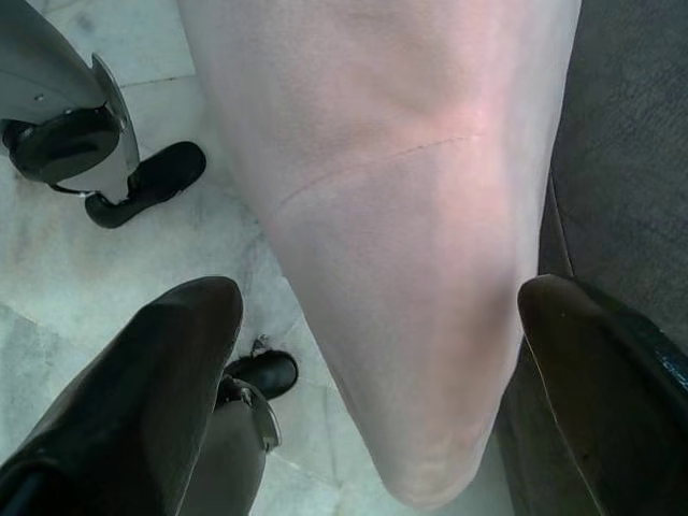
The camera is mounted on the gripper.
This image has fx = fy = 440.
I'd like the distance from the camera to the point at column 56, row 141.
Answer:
Around 33.7 cm
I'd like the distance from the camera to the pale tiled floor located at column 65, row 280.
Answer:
Around 64.8 cm
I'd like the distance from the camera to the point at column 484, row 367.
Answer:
Around 10.1 cm
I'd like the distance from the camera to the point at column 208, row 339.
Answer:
Around 8.1 cm
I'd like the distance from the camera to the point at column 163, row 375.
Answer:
Around 6.5 cm
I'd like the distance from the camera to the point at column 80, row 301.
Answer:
Around 64.5 cm
